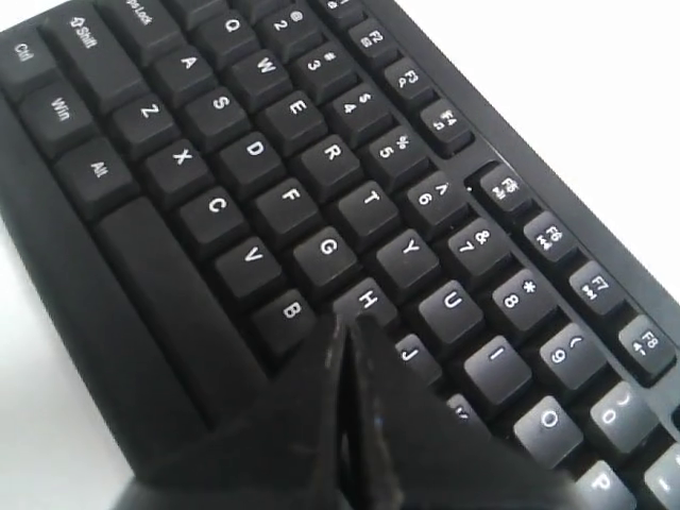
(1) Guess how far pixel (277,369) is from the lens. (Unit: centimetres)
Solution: 13.8
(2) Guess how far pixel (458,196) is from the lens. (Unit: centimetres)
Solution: 15.7
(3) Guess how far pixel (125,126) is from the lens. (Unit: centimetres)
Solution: 15.7
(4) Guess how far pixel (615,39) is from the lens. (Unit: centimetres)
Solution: 21.7
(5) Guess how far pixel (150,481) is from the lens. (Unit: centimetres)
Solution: 5.3
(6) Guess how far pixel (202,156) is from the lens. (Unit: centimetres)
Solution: 15.8
